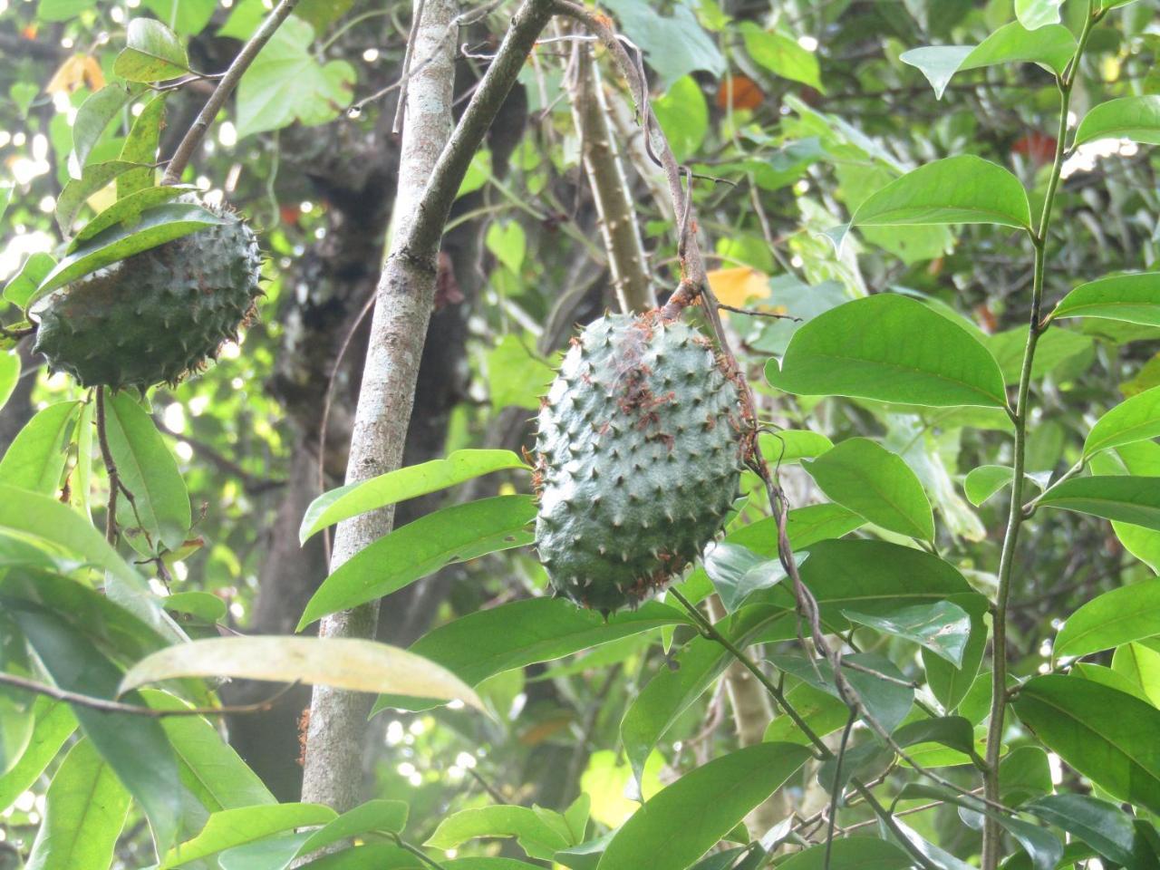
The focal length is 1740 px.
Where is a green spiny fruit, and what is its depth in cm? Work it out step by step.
Pixel: (633, 459)
Opposite edges: (601, 609), (663, 322)
Size in the image = sqrt((663 - 601)**2 + (609 - 322)**2) = 294 px
Actual size ~ 15.0 cm
Distance from the camera = focal length * actual size / size in the image = 1740 * 15.0 / 294 = 88.8 cm
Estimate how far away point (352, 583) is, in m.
0.90
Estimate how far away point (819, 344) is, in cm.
91.1
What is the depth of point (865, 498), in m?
0.95
